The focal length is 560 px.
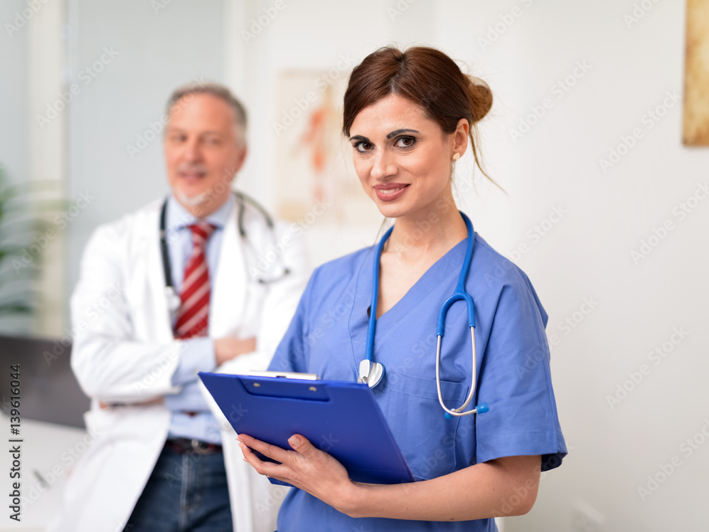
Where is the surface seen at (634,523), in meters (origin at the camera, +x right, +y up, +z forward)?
(0.74, -0.68, 1.48)

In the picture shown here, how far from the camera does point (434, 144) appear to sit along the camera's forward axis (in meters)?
1.00

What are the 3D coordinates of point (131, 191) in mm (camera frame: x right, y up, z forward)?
(-1263, 420, 3184)

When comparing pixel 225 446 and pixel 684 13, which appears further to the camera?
pixel 225 446

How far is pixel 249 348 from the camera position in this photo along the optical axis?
1672 mm

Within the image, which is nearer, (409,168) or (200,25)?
(409,168)

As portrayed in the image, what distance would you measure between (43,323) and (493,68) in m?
2.61

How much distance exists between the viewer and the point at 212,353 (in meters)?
1.61

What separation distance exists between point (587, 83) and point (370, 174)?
0.94 metres

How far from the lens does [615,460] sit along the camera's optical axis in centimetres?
155

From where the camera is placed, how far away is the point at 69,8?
2.98 metres

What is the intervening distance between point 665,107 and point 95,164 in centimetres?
279

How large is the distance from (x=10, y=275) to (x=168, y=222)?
5.25 ft

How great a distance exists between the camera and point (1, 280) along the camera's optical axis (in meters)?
2.84

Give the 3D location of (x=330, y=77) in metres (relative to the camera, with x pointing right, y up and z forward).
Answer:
(-0.14, 1.06, 3.16)

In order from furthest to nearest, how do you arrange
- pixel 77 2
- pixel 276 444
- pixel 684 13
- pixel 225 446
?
pixel 77 2 → pixel 225 446 → pixel 684 13 → pixel 276 444

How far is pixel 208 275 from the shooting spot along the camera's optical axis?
5.76 ft

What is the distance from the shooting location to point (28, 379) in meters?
2.16

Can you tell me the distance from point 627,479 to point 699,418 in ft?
1.05

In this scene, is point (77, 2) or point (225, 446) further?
point (77, 2)

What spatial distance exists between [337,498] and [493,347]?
35 centimetres

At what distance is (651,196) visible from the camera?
140 cm

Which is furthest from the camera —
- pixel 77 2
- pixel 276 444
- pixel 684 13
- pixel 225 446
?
pixel 77 2
